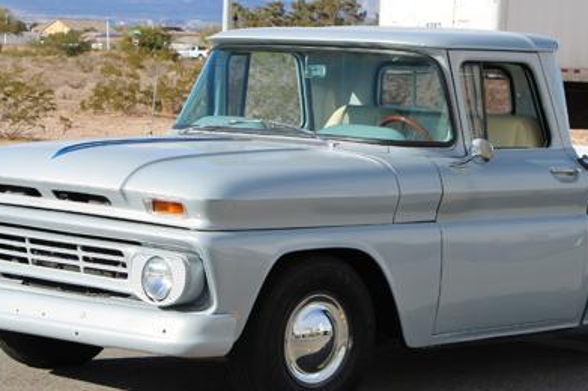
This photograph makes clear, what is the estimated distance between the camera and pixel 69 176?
22.0 feet

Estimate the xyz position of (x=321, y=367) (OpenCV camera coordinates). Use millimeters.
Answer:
(117, 743, 6934)

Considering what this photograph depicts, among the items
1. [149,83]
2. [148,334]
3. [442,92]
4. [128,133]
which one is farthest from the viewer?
[149,83]

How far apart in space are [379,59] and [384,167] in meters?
0.78

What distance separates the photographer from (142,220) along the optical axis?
6.53 metres

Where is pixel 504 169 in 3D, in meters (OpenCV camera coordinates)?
(1.00, -0.13, 7.62)

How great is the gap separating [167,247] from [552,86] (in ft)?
8.56

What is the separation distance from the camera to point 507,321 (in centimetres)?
767

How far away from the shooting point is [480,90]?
7783 millimetres

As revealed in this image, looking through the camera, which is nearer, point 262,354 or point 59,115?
point 262,354

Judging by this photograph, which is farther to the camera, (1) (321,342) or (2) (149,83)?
(2) (149,83)

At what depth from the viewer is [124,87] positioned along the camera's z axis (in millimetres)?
33089

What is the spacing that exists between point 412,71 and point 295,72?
0.60 metres

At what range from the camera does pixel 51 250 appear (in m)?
6.84

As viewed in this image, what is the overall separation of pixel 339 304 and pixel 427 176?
0.77m

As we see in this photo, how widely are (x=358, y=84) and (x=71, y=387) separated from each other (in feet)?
6.42

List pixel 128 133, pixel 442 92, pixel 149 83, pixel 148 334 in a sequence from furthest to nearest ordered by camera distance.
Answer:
pixel 149 83 → pixel 128 133 → pixel 442 92 → pixel 148 334

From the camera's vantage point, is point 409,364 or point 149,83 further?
point 149,83

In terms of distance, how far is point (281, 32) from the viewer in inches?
320

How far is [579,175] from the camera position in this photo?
7924 millimetres

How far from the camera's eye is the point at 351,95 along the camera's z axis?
7.71 metres

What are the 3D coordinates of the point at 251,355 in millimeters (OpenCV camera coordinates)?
(-174, 664, 6675)

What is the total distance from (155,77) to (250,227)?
28771 millimetres
